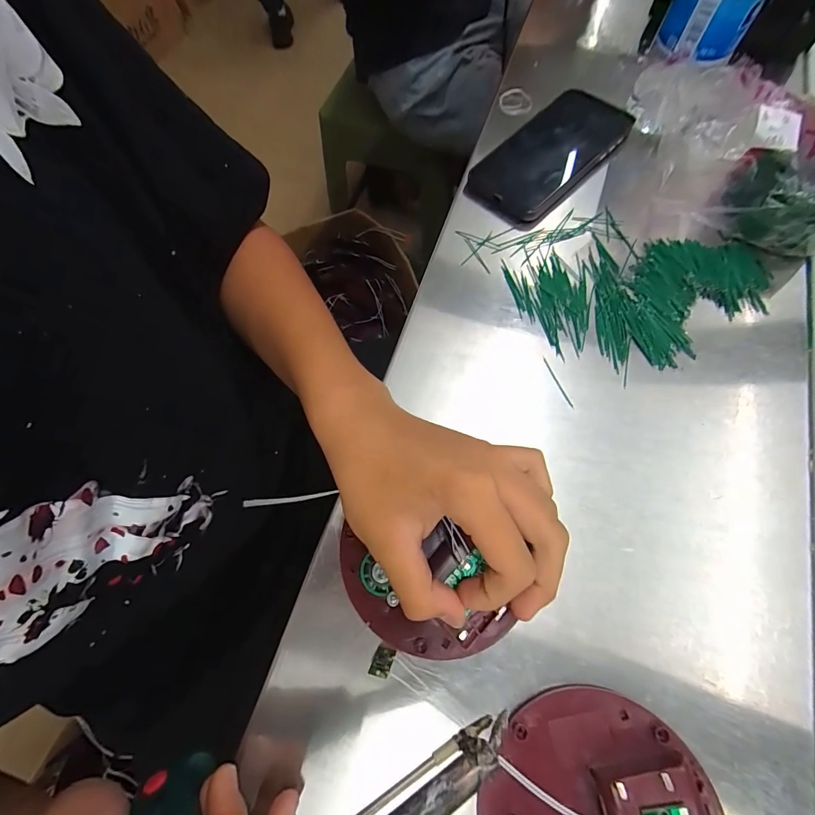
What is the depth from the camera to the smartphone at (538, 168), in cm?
35.6
